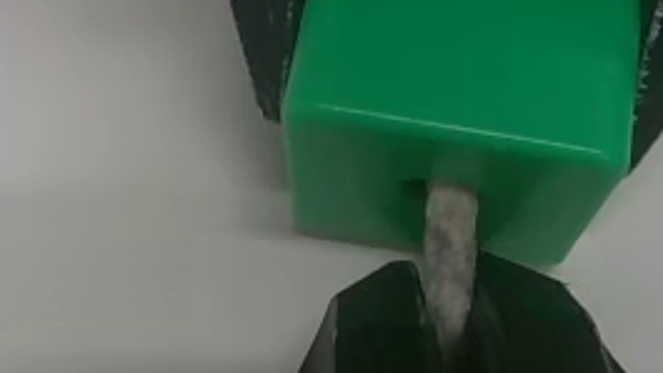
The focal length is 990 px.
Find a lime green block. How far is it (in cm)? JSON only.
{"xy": [469, 31], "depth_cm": 8.2}
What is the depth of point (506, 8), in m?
0.083
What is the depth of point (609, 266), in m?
0.104
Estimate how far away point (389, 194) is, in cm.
9.1
